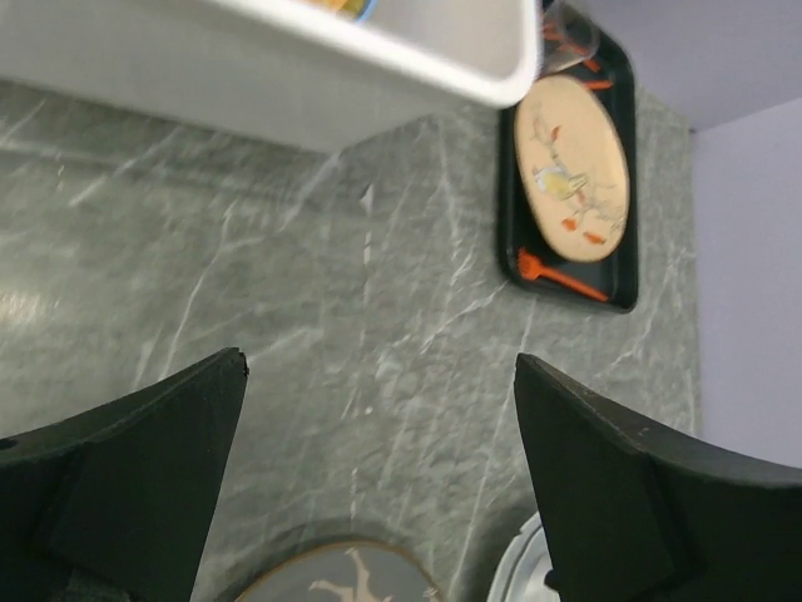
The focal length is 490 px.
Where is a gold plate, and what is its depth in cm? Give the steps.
Pixel: (572, 163)
Endpoints: (546, 78), (600, 259)
Size in pixels = √((600 - 546)² + (259 - 78)²) = 189 px
Physical size ≈ 20.0 cm
Distance = focal length × physical size / size in pixels = 490 × 20.0 / 189 = 51.9 cm
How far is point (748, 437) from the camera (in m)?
0.708
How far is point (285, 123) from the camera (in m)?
0.286
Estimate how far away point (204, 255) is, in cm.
30.6
